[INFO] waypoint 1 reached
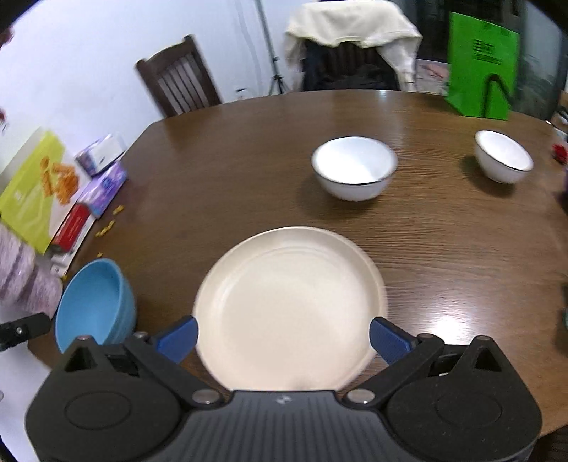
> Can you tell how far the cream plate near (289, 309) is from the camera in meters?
approximately 0.289 m
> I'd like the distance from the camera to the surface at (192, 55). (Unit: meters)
approximately 0.877 m
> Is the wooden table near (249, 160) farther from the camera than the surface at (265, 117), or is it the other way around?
the surface at (265, 117)
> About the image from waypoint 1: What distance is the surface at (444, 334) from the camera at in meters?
approximately 0.247 m
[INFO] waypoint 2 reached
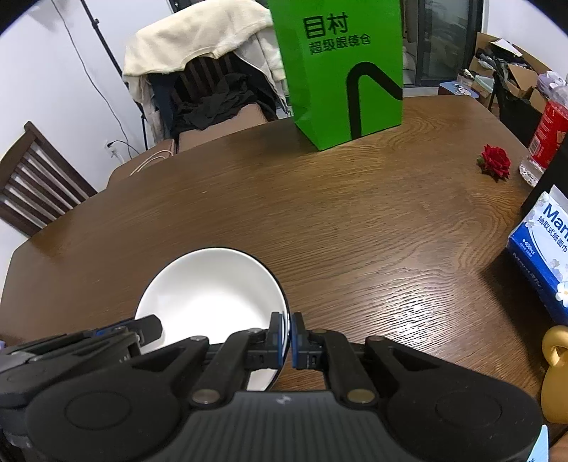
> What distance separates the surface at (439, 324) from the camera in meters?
approximately 0.241 m
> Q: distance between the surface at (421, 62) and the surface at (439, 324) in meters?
approximately 2.273 m
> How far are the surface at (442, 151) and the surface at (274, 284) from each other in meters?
approximately 0.381 m
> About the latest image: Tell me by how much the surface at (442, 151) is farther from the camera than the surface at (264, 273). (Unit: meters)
approximately 0.194 m
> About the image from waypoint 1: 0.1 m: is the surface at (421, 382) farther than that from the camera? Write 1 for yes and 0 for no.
0
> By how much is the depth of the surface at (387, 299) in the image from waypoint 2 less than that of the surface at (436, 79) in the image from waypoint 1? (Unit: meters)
1.793 m
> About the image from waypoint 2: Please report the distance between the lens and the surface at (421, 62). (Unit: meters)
approximately 1.504 m
